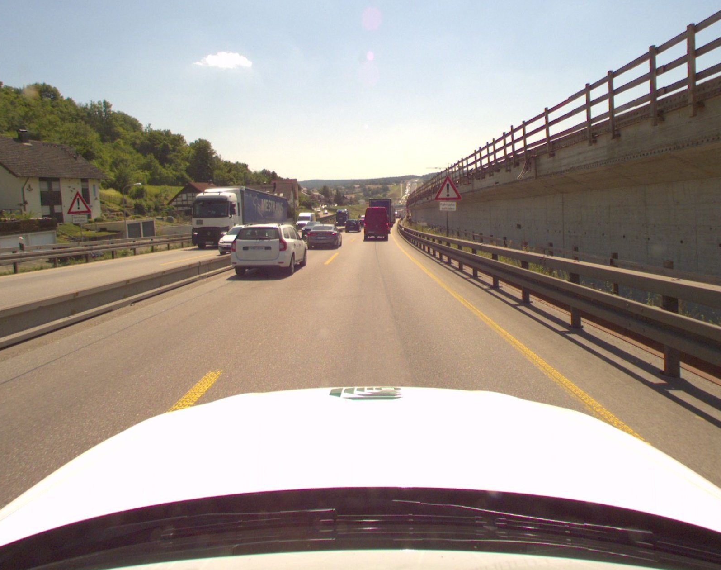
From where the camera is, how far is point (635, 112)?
9.92 metres

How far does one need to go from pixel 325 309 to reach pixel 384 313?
1145mm

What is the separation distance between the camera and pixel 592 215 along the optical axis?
14.4 metres

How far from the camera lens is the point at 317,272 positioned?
13787 millimetres

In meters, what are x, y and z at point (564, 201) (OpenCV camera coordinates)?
(7.70, -3.15, 16.26)

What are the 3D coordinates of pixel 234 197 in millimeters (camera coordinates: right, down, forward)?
(-8279, -5677, 28311)

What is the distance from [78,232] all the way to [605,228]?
179 feet

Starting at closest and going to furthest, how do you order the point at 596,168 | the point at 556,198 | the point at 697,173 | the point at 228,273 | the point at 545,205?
the point at 697,173, the point at 596,168, the point at 228,273, the point at 556,198, the point at 545,205

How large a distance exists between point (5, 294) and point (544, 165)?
1646 centimetres

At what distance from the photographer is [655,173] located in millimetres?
10484

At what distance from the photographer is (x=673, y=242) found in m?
10.8

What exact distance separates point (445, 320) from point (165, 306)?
17.3 ft

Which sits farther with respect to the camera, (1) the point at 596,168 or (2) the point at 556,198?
(2) the point at 556,198

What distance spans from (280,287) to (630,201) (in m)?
10.00

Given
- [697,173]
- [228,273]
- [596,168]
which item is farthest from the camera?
[228,273]

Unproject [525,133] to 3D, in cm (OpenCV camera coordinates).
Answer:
(639, -577, 1625)

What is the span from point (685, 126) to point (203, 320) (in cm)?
987

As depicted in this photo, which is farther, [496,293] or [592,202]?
[592,202]

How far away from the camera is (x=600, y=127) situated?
11511mm

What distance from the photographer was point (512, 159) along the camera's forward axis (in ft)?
60.5

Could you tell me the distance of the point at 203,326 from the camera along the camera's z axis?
22.4 ft

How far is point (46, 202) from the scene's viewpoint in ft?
165

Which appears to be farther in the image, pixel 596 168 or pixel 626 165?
pixel 596 168
